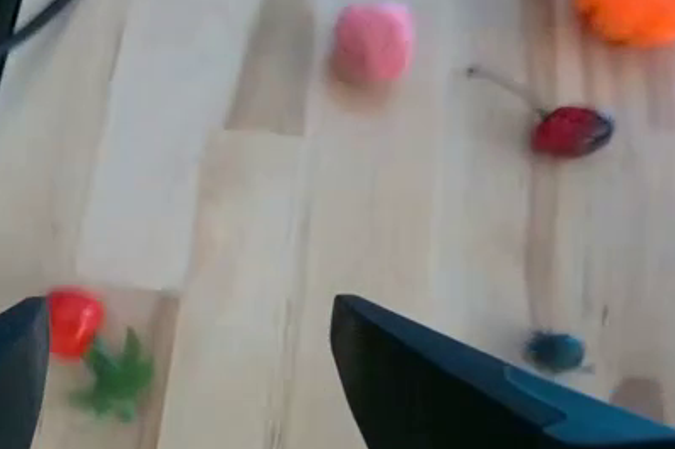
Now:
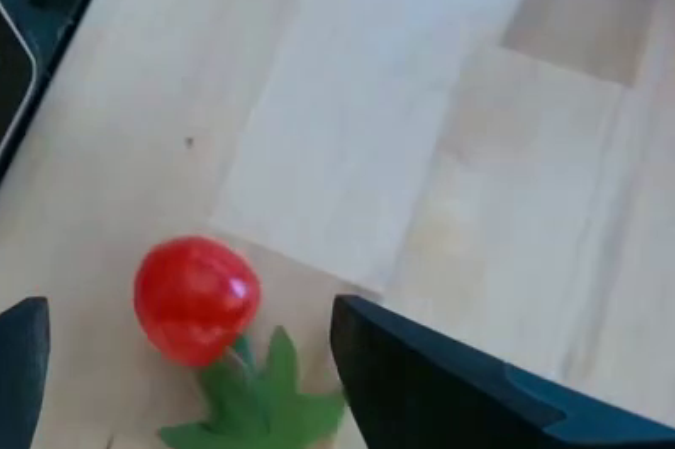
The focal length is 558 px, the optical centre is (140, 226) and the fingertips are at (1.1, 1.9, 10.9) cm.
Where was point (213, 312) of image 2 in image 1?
[75, 328]
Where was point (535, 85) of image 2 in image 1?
[248, 148]
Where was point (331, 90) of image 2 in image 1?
[131, 177]
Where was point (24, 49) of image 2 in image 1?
out of view
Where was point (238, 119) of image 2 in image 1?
[81, 208]
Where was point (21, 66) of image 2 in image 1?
out of view
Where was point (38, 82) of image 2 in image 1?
out of view
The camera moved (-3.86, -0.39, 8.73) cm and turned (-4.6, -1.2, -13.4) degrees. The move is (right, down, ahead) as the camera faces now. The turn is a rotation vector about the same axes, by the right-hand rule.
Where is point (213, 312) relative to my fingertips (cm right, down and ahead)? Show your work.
Same point in image 1: (75, 328)
Lens distortion: small
With the camera's turn undone = (75, 328) rotated by (4.6, 1.2, 13.4) degrees = (71, 266)
Parallax in x = 71 − 213 = -142 px
Pixels from centre = 71 − 140 = -69 px
Depth = (focal length × move right − pixels from centre × move ahead) ÷ parallax = (558 × (-3.86) − (-69) × 8.73) ÷ (-142) = (-2153.88 − (-602.37)) ÷ (-142) = -1551.51 ÷ (-142) = 10.9 cm
Right of the camera = (x − centre x) × depth ÷ focal length = (213 − 140) × 10.9 ÷ 558 = 1.4 cm
Down from the camera = (y − centre y) × depth ÷ focal length = (312 − 226) × 10.9 ÷ 558 = 1.7 cm
From the fingertips = (right, down, depth) − fingertips = (1.4, 1.7, 10.9) − (1.1, 1.9, 10.9) = (0.3, -0.2, 0.0) cm
If I closed now, would that point be between the fingertips? yes
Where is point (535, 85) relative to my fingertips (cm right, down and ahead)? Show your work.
Same point in image 1: (248, 148)
Lens distortion: small
With the camera's turn undone = (248, 148) rotated by (4.6, 1.2, 13.4) degrees = (282, 131)
Parallax in x = 282 − 535 = -253 px
Pixels from centre = 282 − 140 = 142 px
Depth = (focal length × move right − pixels from centre × move ahead) ÷ parallax = (558 × (-3.86) − 142 × 8.73) ÷ (-253) = (-2153.88 − 1239.66) ÷ (-253) = -3393.54 ÷ (-253) = 13.4 cm
Right of the camera ≈ 9.6 cm
Down from the camera ≈ -3.5 cm
From the fingertips = (right, down, depth) − fingertips = (9.6, -3.5, 13.4) − (1.1, 1.9, 10.9) = (8.5, -5.4, 2.5) cm
If I closed now, would that point be between the fingertips? no
